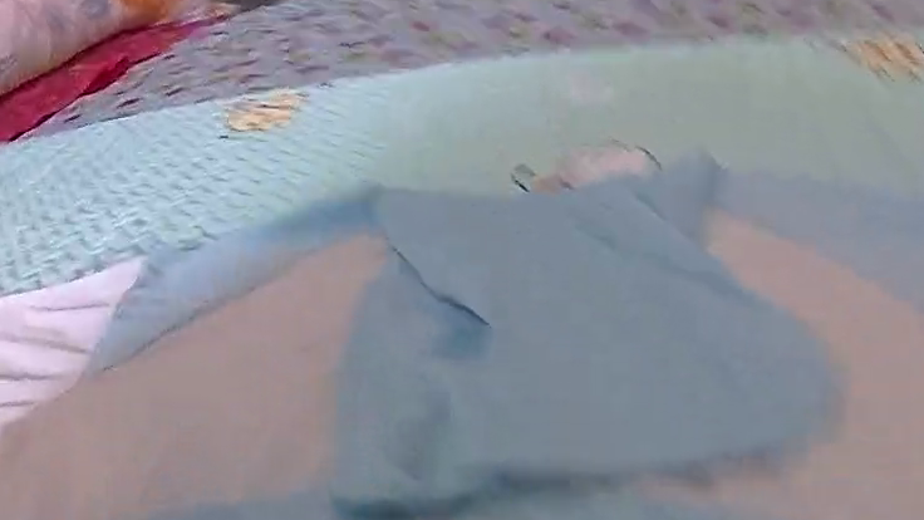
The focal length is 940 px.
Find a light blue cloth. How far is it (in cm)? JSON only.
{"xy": [532, 342], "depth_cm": 37.3}
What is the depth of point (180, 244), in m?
0.579
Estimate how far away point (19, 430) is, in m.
0.404
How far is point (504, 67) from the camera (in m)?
0.807
